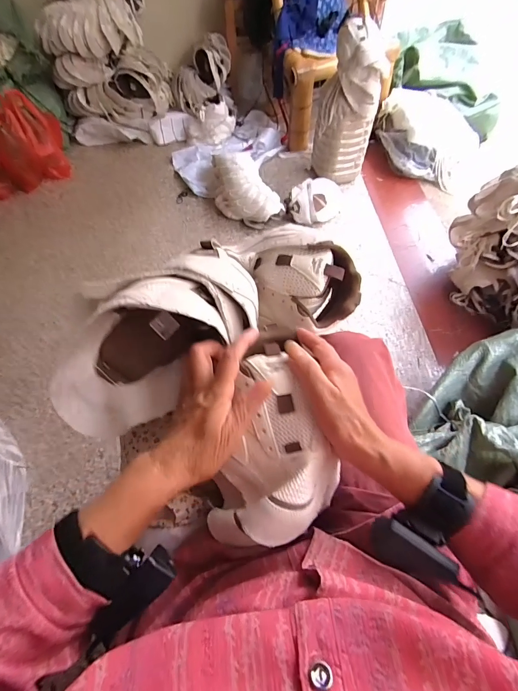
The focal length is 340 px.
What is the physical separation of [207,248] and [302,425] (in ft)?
0.750

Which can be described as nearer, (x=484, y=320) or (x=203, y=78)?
(x=484, y=320)

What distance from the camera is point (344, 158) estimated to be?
1310 millimetres

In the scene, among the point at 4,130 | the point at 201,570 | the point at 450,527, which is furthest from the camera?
the point at 4,130

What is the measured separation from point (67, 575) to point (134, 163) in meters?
1.646

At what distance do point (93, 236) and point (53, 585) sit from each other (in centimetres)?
126.4

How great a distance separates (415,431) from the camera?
794 mm

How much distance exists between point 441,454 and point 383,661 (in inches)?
21.14

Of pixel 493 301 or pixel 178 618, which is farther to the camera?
pixel 493 301

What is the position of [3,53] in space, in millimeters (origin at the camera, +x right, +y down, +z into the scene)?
(-988, -1129, 1326)

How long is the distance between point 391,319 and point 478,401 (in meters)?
0.344

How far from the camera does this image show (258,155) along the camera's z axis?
1.422m

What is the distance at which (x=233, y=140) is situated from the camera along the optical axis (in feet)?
4.994

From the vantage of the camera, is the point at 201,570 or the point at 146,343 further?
the point at 146,343

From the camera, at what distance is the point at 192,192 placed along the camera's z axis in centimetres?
136.7

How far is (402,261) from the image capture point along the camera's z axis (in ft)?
3.959

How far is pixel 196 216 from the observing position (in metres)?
1.298

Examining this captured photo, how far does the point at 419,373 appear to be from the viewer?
93.9 cm

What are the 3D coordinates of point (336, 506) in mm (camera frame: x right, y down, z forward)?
(87, 180, 384)

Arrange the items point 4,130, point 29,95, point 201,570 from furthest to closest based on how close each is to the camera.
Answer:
point 29,95, point 4,130, point 201,570

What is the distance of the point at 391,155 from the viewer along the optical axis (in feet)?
4.502

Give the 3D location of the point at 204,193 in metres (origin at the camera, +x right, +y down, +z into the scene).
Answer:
(-0.212, -0.591, 1.339)

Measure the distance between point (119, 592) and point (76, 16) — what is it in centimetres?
189.6
